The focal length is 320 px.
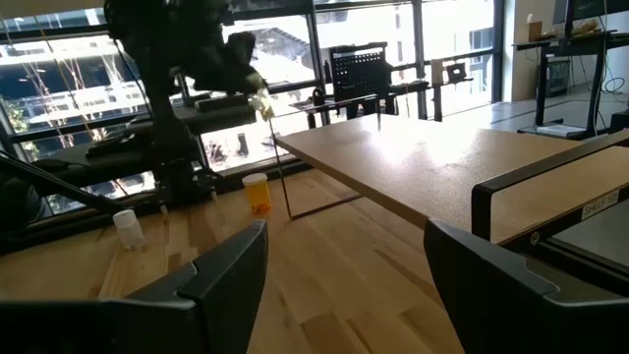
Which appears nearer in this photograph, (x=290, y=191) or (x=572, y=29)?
(x=290, y=191)

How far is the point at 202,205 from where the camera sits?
0.684m

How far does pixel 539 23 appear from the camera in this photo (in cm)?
285.5

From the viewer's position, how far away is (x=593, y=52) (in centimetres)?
265.5

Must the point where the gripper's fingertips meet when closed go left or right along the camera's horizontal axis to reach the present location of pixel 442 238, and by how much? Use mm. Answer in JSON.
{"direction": "right", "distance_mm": 25}

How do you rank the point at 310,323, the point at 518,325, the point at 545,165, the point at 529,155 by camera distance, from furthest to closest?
the point at 310,323 → the point at 529,155 → the point at 545,165 → the point at 518,325

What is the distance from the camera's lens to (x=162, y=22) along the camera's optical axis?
17.36 inches

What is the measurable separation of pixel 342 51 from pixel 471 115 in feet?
9.571

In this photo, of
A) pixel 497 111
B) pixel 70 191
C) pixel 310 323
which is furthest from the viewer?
pixel 497 111

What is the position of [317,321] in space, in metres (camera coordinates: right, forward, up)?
(-0.003, 0.329, -0.148)

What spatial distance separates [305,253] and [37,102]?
3586 millimetres

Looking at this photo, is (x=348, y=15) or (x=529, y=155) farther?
(x=348, y=15)

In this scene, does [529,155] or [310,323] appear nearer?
[529,155]

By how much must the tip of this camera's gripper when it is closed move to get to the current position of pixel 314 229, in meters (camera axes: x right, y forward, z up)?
(-0.020, 0.403, -0.064)

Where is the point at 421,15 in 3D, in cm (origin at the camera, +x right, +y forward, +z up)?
(133.3, 421.1, 215.9)

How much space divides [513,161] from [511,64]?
5.437 meters

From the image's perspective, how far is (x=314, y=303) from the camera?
354 millimetres

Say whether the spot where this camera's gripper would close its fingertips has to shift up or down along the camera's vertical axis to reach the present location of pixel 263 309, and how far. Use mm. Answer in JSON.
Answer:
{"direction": "down", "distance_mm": 128}

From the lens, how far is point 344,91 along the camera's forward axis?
8.344 feet

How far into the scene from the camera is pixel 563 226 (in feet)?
0.606

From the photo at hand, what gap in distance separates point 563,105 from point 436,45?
1759 millimetres

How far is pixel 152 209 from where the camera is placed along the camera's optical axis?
693 millimetres

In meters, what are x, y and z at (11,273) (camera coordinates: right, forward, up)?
(-0.517, 0.528, -0.160)

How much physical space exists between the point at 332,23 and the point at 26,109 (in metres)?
3.276

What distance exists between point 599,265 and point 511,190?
22.1 centimetres

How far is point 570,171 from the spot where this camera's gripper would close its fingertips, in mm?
213

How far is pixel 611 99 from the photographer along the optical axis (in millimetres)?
3293
